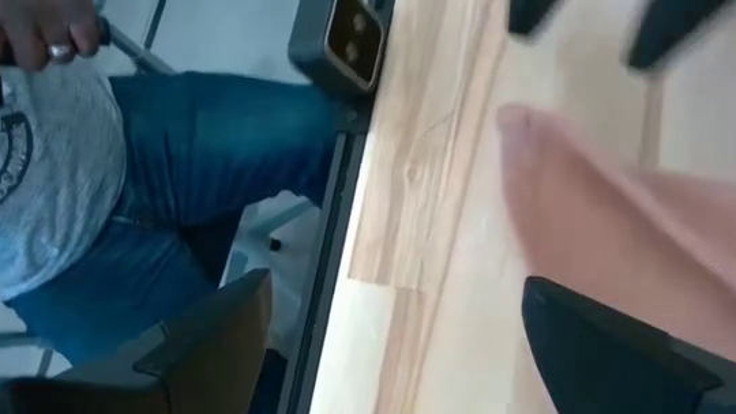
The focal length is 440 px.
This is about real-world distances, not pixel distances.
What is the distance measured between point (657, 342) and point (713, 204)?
0.125 m

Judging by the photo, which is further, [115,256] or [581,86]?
[115,256]

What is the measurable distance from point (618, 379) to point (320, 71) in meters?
0.197

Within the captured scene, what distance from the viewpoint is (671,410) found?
63 mm

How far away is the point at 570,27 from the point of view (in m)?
0.211

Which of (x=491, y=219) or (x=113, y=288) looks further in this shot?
(x=113, y=288)

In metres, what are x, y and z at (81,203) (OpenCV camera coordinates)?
(-0.391, -0.005, 0.586)

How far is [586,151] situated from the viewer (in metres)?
0.192

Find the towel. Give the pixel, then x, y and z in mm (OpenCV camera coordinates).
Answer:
(630,226), at (104, 8, 177)

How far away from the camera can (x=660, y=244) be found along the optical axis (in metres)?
0.170

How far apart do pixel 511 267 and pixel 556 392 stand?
108 millimetres

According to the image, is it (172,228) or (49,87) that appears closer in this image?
(49,87)

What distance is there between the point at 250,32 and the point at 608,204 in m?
1.731

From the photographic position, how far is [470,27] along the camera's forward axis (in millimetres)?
238

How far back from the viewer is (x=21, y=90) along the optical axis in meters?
0.527

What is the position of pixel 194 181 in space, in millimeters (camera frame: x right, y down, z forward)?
(-261, -38, 655)

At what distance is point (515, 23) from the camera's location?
157mm

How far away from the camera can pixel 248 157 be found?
2.117 feet
